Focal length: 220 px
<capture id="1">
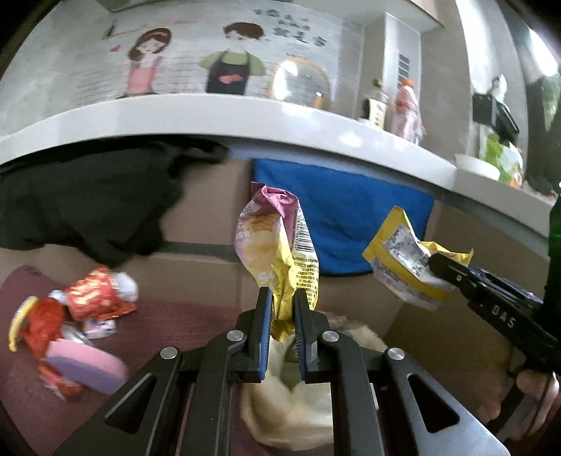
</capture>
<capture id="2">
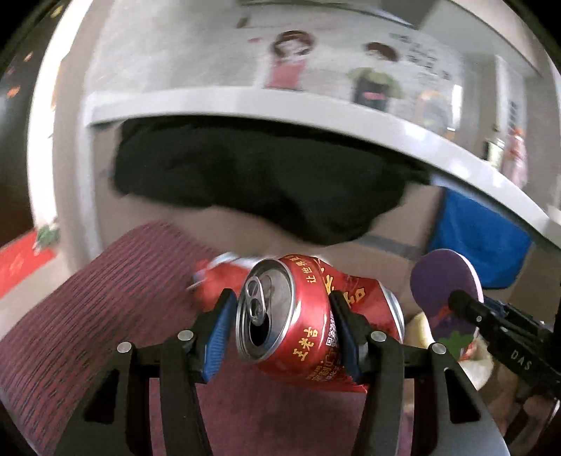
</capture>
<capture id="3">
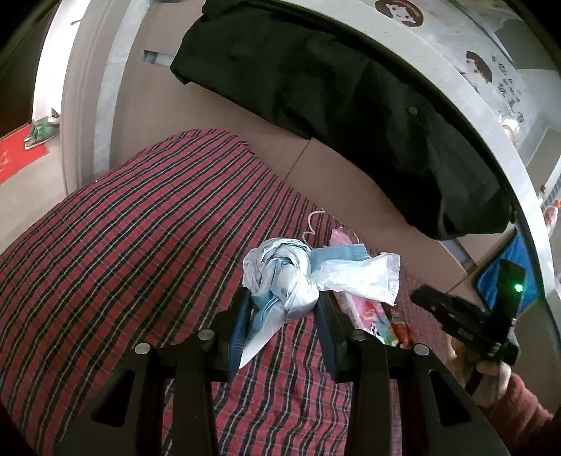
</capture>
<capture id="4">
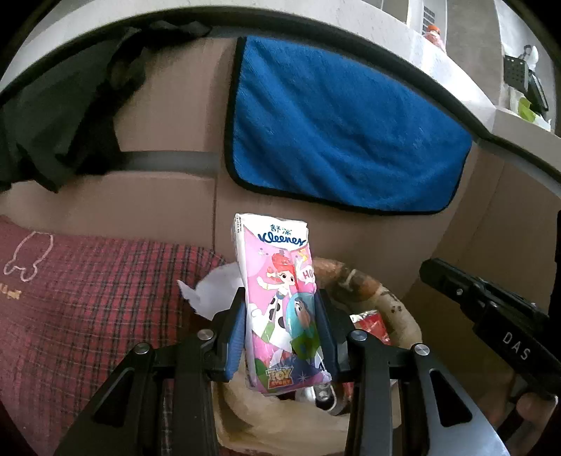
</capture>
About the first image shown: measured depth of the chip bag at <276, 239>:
135 mm
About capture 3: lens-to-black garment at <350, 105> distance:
251 mm
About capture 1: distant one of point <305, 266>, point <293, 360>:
Point <293, 360>
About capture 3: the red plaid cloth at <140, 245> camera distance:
161 mm
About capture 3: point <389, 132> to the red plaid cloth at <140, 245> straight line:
322 mm
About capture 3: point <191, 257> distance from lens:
183 mm
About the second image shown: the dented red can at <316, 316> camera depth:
89 mm
